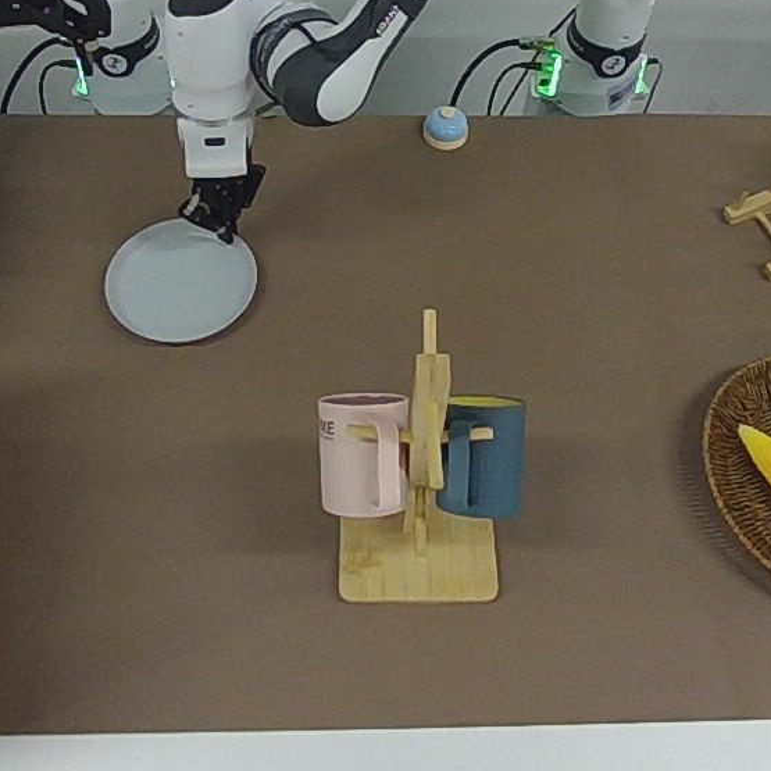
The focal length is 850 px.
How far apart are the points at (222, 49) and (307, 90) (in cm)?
9.5
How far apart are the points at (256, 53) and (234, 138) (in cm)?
9.3
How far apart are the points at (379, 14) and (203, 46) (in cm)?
17.6
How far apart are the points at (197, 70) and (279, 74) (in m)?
0.083
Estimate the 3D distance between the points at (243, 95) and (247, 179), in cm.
17.5
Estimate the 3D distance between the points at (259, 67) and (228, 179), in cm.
14.9
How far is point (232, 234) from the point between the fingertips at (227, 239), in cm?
1.7
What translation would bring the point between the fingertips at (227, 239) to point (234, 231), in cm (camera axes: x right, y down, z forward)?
1.2, -1.0, -1.6
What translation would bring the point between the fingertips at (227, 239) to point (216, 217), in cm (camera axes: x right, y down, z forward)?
-0.6, -2.6, -4.6
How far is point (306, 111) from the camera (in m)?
0.852
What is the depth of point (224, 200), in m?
1.021
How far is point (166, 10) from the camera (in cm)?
83.9
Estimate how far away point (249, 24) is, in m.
0.867
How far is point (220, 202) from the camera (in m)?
1.022
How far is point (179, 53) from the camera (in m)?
0.847
